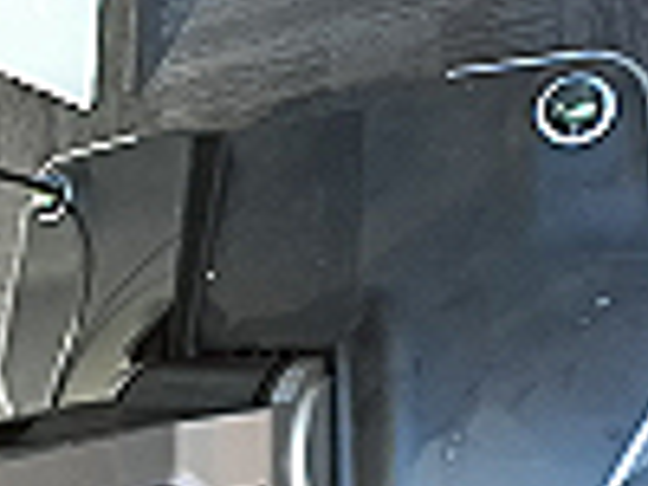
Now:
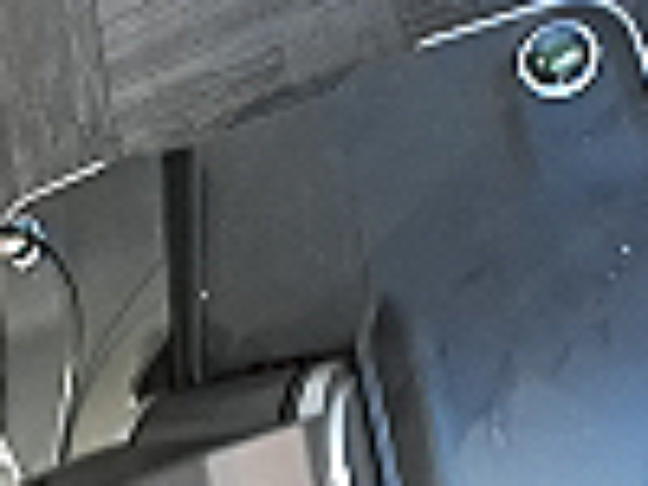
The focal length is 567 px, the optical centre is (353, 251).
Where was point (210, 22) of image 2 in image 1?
[263, 15]
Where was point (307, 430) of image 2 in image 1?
[276, 417]
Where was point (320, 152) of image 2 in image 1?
[339, 160]
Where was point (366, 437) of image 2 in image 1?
[329, 434]
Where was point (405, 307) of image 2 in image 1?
[389, 319]
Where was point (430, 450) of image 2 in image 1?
[389, 456]
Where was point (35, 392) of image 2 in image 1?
[38, 339]
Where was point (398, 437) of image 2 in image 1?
[361, 440]
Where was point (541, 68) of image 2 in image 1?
[556, 115]
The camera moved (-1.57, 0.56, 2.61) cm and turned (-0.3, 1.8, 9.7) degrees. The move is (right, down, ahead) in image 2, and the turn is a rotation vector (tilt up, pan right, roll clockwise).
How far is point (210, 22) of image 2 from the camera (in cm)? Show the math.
Match in image 1: (263, 15)
Lens distortion: small
Corrected for the turn = (263, 15) rotated by (0.3, -1.8, -9.7) degrees = (205, 30)
Parallax in y = 30 - 22 = 8 px, too small to triangulate
Depth ≈ 85.5 cm
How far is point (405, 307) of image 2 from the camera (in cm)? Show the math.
Match in image 1: (389, 319)
Lens distortion: small
Corrected for the turn = (389, 319) rotated by (0.3, -1.8, -9.7) degrees = (382, 310)
Parallax in x = 382 - 405 = -23 px
Pixels from centre = 382 - 353 = 29 px
Depth = (focal length × move right - pixels from centre × move ahead) / parallax = (567 × (-1.57) - 29 × 2.61) / (-23) = (-890.19 - 75.69) / (-23) = -965.88 / (-23) = 42.0 cm
